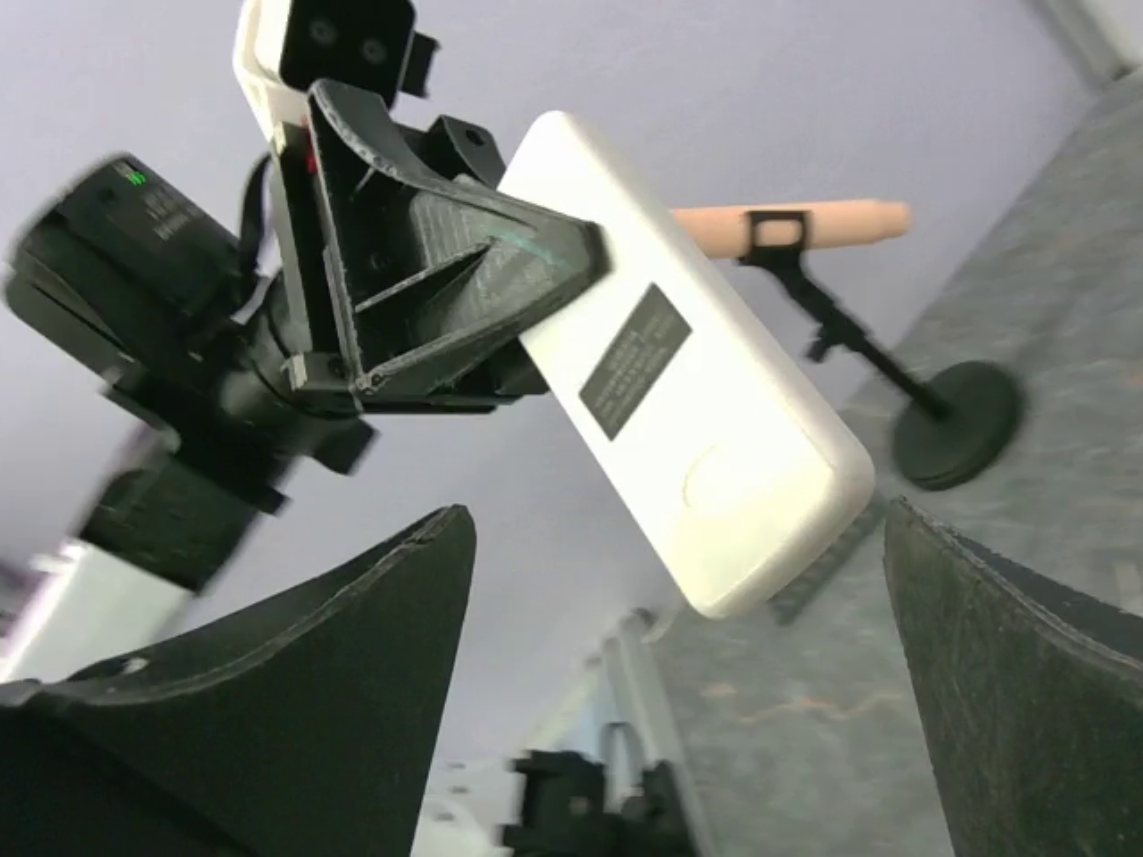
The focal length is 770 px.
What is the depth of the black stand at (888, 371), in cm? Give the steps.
Actual span ≈ 23.3 cm
Edges: (743, 258), (998, 457)
Span in the image = √((998 - 743)² + (457 - 258)²) = 323 px
Distance from the camera = focal length × actual span / span in the image = 770 × 23.3 / 323 = 55.5 cm
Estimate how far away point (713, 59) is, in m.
0.67
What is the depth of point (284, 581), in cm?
73.1
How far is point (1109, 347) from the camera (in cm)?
53.3
